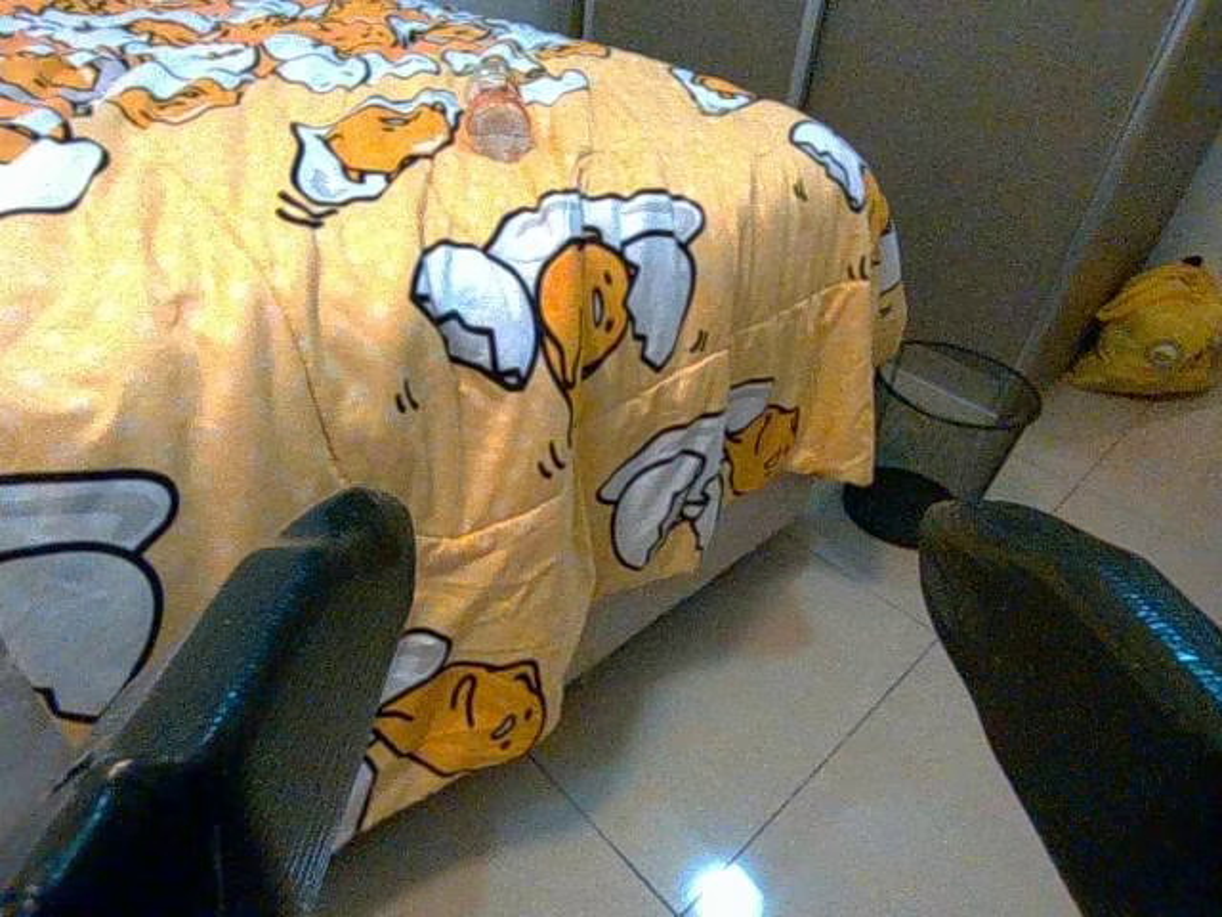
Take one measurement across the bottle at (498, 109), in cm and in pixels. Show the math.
Actual size ~ 4.8 cm
Edge pixels: (467, 122), (520, 101)
Apparent size = sqrt((520 - 467)**2 + (122 - 101)**2) = 57 px
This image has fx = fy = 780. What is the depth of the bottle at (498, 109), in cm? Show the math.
Distance = focal length * actual size / apparent size = 780 * 4.8 / 57 = 65.7 cm
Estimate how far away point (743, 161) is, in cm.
70.6
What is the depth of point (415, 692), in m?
0.575
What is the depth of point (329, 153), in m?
0.565
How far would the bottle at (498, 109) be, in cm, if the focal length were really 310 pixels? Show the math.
Distance = focal length * actual size / apparent size = 310 * 4.8 / 57 = 26.1 cm
